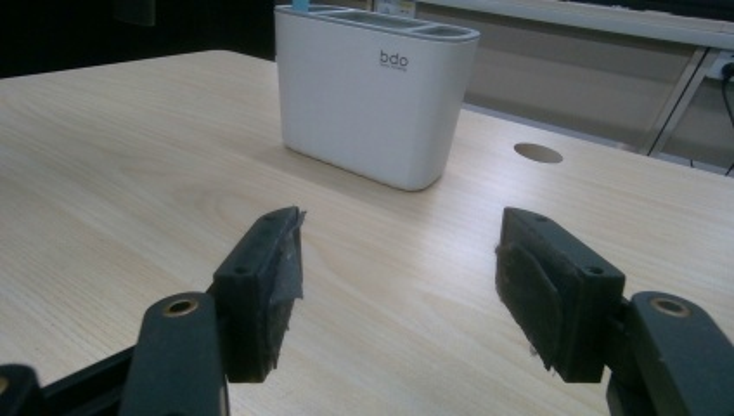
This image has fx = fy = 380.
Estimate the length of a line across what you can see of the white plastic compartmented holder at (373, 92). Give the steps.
Real span: about 14.3 cm
Edges: (279, 77), (459, 113)
Apparent span = sqrt((459 - 279)^2 + (113 - 77)^2) = 184 px
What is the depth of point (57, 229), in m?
0.22
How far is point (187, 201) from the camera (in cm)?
25.3
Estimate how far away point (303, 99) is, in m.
0.30
